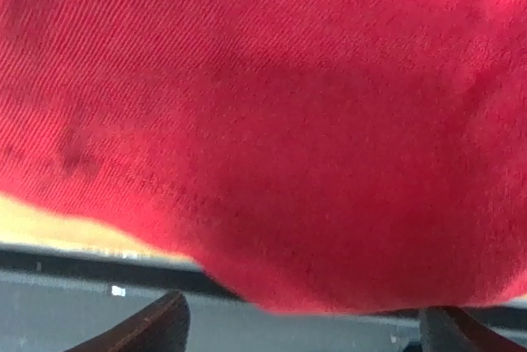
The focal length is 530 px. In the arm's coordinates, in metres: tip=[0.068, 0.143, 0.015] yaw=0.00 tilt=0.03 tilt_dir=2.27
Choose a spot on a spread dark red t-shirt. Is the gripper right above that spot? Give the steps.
Spread dark red t-shirt: at (350, 121)
Going straight down, the gripper lands at: (303, 305)
Error right in the image: about 0.012 m
Error up in the image: about 0.056 m
Image right, in the arm's axes = (cos(yaw), sin(yaw)) = (cos(0.00), sin(0.00)) = (1.000, 0.000)
Image up, in the arm's axes = (-sin(yaw), cos(yaw)) = (0.000, 1.000)
Move = error right * image right + error up * image up = 0.012 * (1.000, 0.000) + 0.056 * (0.000, 1.000) = (0.012, 0.056) m
Target = tip + move = (0.068, 0.143) + (0.012, 0.056) = (0.080, 0.199) m
Length of the move = sqrt(0.012^2 + 0.056^2) = 0.057 m
Lined up (within 0.02 m)? 0.057 >= 0.02, so no
